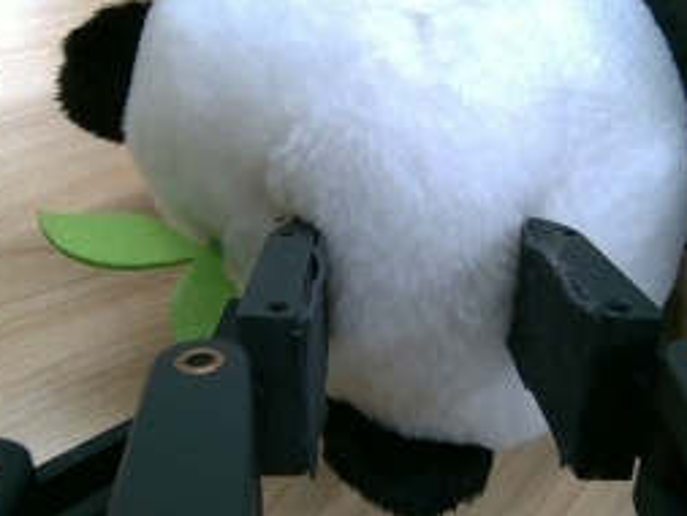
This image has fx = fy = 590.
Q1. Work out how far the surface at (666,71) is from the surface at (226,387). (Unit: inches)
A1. approx 4.5 inches

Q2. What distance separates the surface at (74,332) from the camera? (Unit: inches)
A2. Depth: 6.1 inches.

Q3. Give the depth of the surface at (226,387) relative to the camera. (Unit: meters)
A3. Estimated at 0.066 meters.

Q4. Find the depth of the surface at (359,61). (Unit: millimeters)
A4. It's 96 millimeters away.

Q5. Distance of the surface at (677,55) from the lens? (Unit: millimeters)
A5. Depth: 128 millimeters.

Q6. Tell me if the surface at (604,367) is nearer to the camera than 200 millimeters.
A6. Yes

